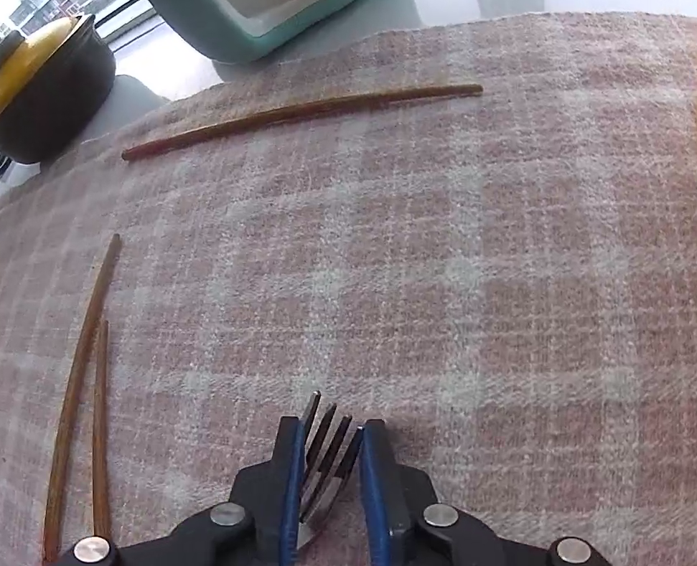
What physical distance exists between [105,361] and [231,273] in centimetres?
7.8

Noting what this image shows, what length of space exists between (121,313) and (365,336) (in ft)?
0.411

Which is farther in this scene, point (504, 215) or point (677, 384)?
point (504, 215)

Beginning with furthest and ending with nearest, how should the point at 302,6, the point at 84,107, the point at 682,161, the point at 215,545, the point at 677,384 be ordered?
the point at 84,107, the point at 302,6, the point at 682,161, the point at 677,384, the point at 215,545

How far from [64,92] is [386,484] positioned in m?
0.398

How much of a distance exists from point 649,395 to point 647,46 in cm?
16.3

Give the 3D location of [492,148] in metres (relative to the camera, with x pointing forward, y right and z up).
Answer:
(0.155, 0.054, 0.051)

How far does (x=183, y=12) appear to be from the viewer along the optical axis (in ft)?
0.604

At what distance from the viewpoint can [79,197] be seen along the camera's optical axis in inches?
10.51

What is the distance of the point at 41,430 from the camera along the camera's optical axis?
0.183m

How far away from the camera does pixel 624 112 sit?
14.1 cm

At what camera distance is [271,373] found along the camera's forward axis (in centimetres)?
14.7

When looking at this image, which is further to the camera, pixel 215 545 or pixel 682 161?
pixel 682 161

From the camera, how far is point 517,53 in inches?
6.85

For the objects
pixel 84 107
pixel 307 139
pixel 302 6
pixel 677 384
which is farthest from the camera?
pixel 84 107

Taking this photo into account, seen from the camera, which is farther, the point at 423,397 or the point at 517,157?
the point at 517,157

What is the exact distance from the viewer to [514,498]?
0.102 metres

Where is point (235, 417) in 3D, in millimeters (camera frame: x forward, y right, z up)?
(145, -39, -46)

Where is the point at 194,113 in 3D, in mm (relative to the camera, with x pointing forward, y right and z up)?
(247, -94, 106)

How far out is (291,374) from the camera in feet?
0.472

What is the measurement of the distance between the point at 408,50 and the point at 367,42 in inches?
1.06

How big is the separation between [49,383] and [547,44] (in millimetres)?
305

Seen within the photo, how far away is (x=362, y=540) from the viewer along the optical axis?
0.364ft
